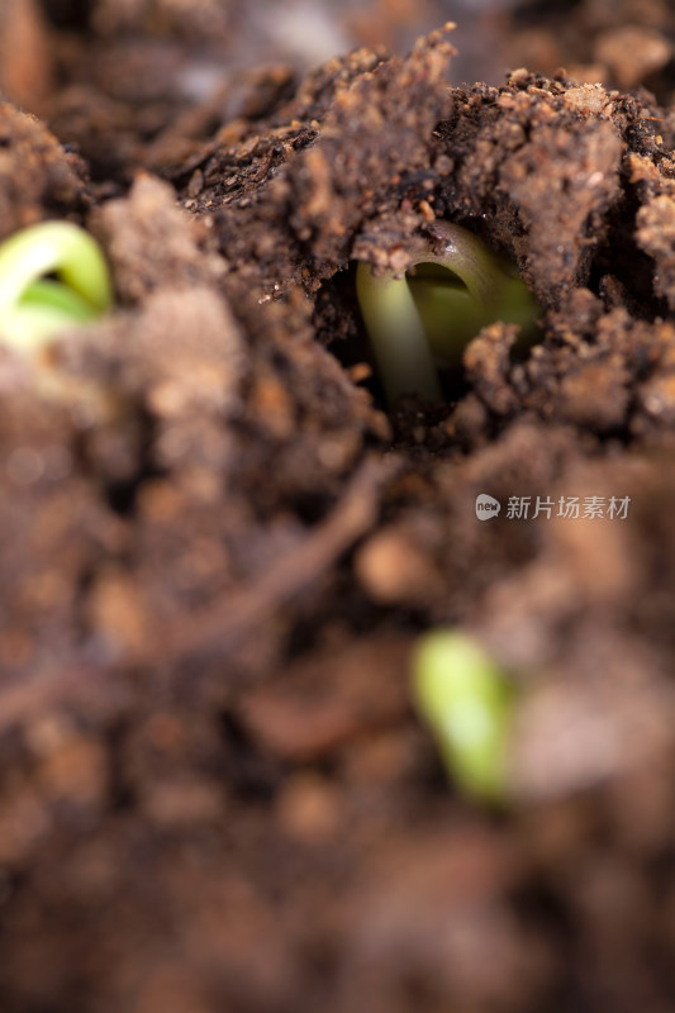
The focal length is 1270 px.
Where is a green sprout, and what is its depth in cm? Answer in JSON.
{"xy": [438, 308], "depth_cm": 8.7}
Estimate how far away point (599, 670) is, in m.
0.063
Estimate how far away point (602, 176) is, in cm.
8.0
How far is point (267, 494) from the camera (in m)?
0.071
